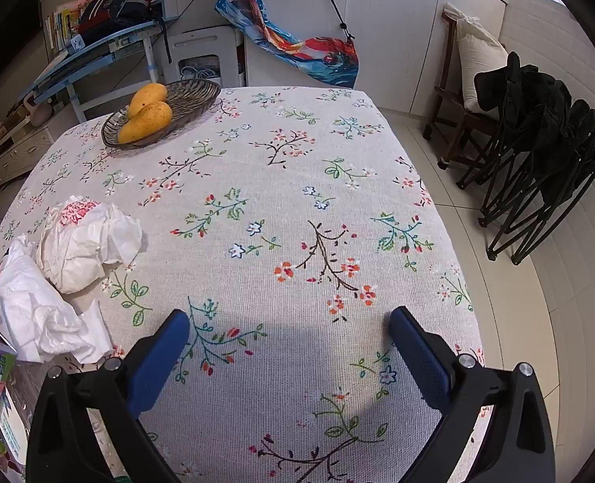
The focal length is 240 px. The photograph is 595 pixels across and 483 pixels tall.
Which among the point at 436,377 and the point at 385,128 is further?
the point at 385,128

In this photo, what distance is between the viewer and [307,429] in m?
0.081

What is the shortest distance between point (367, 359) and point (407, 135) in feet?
3.959

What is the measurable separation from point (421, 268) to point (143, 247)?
168 mm

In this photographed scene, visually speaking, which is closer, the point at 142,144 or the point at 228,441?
the point at 228,441

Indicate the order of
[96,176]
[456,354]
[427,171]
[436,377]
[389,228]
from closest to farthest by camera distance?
[436,377] < [456,354] < [389,228] < [96,176] < [427,171]

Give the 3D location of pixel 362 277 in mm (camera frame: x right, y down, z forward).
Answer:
(34, 19, 123)

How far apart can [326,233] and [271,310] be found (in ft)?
0.177

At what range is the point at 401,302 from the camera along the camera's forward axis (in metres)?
0.115

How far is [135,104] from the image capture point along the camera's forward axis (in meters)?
0.206

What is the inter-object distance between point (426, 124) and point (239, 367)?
1.293 metres

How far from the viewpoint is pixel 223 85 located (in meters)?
0.882

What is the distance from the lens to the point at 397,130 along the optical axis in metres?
1.046

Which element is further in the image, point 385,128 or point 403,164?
point 385,128

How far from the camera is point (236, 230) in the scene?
140mm

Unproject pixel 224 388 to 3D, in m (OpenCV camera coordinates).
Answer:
(-0.032, 0.065, 0.090)

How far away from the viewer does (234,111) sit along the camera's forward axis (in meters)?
0.225

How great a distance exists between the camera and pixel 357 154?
0.603ft

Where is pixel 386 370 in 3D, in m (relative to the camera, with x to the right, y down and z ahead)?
(0.041, 0.059, 0.096)

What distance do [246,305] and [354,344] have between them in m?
0.055

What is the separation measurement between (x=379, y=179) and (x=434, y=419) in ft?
0.518

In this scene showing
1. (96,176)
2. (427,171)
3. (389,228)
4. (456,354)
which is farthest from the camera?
(427,171)

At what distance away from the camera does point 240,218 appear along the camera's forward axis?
14.5cm
